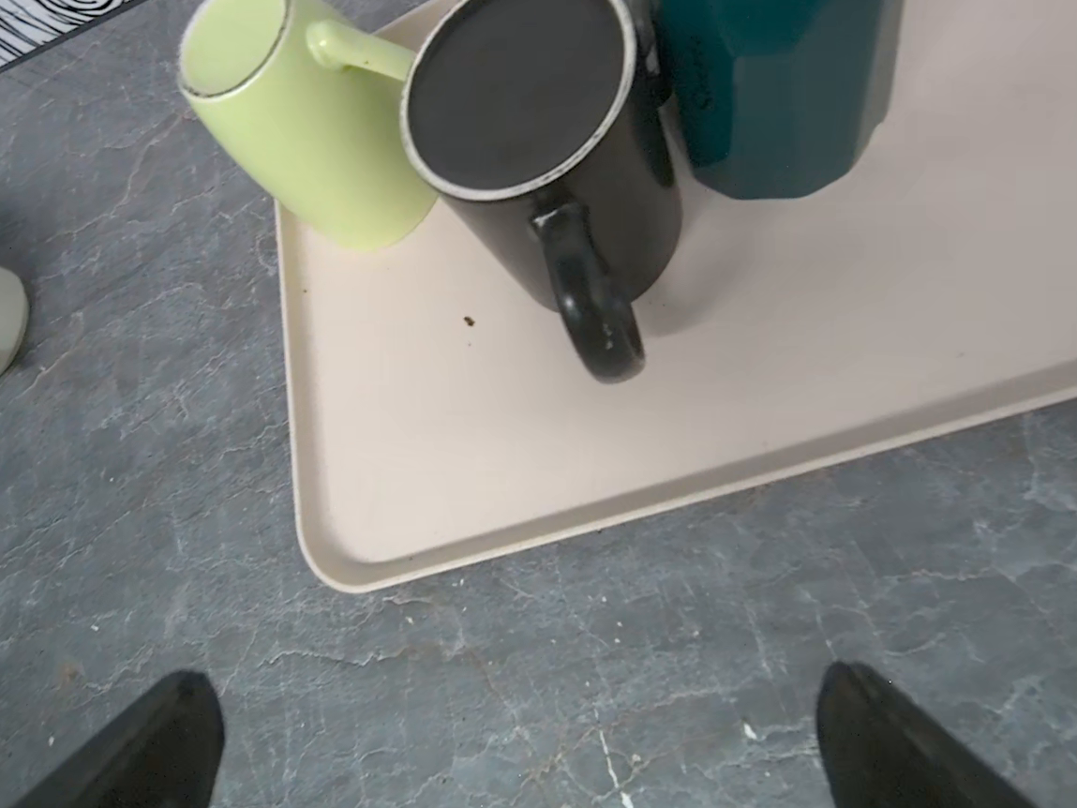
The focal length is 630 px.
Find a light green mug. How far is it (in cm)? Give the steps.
Location: (299, 122)
Endpoints: (266, 190), (362, 32)
Span in the image = sqrt((362 - 266)^2 + (190 - 32)^2) = 185 px
Actual span ≈ 7.8 cm
Distance = focal length * actual span / span in the image = 630 * 7.8 / 185 = 26.6 cm
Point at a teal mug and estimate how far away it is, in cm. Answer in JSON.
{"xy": [787, 24], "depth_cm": 17.6}
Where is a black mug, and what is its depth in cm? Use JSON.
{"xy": [541, 112], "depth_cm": 18.9}
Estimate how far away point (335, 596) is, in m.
0.28
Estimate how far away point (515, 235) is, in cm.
20.3
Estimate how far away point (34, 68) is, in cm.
51.3
